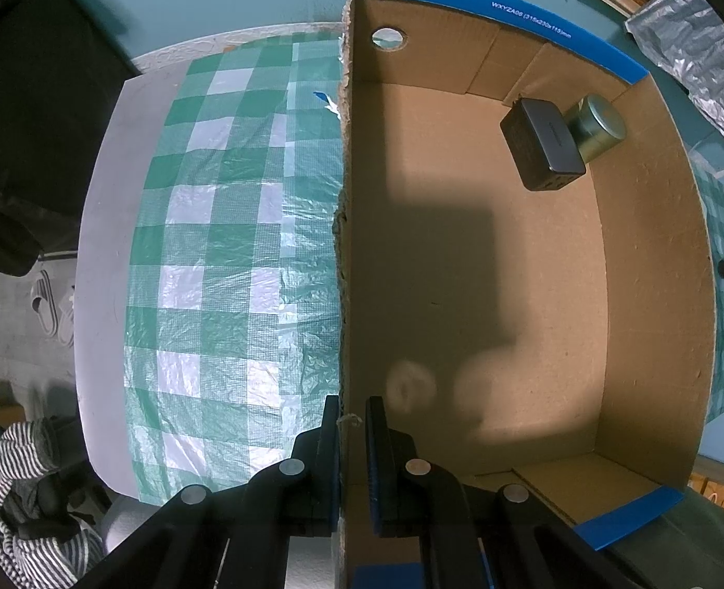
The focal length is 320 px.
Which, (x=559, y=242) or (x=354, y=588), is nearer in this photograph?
(x=354, y=588)

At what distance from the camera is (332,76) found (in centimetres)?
21.7

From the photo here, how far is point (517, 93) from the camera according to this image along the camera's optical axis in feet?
0.671

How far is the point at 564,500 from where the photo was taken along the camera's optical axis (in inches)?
5.65

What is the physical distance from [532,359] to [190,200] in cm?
27.3

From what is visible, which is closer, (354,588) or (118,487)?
(354,588)

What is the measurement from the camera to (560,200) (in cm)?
21.9

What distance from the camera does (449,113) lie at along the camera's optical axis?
21.9 cm

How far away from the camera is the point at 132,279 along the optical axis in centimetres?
19.3

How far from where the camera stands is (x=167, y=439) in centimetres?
18.4

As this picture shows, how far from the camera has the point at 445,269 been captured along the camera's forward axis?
0.677 ft

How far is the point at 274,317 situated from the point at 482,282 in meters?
0.141

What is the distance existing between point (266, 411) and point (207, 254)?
11.3 cm

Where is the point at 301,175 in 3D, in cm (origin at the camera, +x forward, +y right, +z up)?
(20.8, -4.1, 8.3)

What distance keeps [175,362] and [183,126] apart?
0.617ft

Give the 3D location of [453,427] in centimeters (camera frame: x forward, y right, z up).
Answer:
(19.7, 6.3, -8.9)

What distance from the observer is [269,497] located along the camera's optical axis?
0.061m

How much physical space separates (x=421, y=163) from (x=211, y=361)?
0.653 ft

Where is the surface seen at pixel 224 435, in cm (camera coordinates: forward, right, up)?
(18.8, -9.4, -9.5)

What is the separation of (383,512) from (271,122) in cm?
24.7

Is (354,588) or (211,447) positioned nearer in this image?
(354,588)
